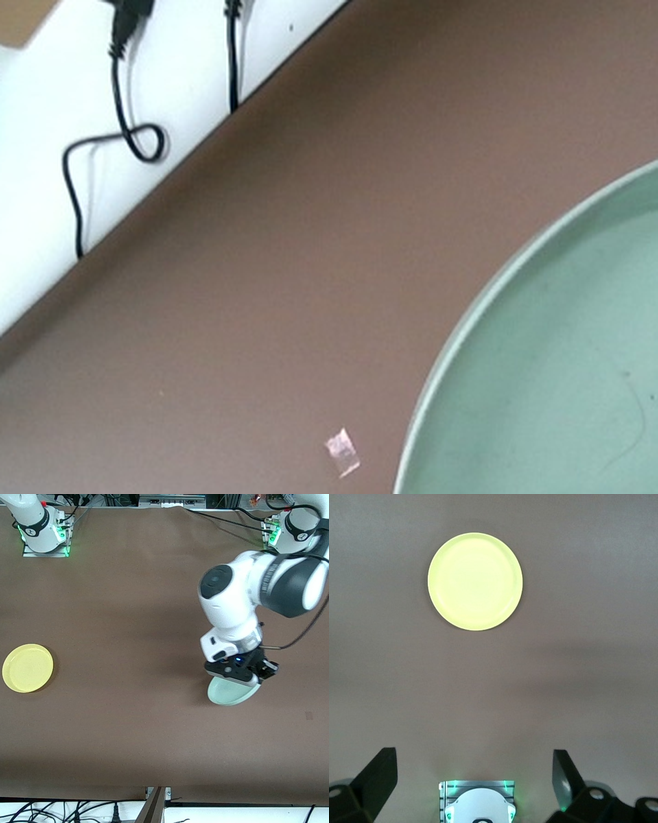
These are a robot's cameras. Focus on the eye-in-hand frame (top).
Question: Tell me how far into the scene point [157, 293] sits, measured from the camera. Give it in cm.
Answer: 66 cm.

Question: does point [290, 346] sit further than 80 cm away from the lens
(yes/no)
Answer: No.

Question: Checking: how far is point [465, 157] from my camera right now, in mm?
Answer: 454 mm.

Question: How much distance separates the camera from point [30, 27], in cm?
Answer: 77 cm.

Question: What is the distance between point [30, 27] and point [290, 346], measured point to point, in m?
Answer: 0.44 m.

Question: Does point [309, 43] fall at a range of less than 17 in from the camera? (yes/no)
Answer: No.

